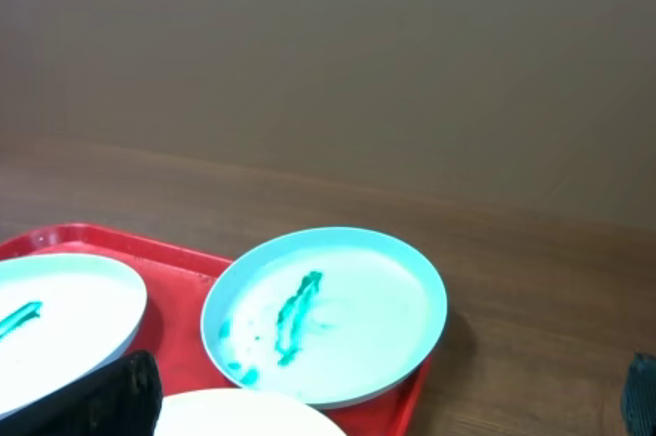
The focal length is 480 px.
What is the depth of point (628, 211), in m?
0.586
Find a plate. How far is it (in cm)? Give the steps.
Location: (325, 309)
Edge pixels: (215, 282), (433, 344)
Apparent span = √((433 - 215)² + (344 - 282)²) = 227 px
Physical span ≈ 18.1 cm
Depth = focal length × physical span / apparent span = 480 × 18.1 / 227 = 38.3 cm
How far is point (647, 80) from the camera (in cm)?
52.5
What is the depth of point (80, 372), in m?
0.324
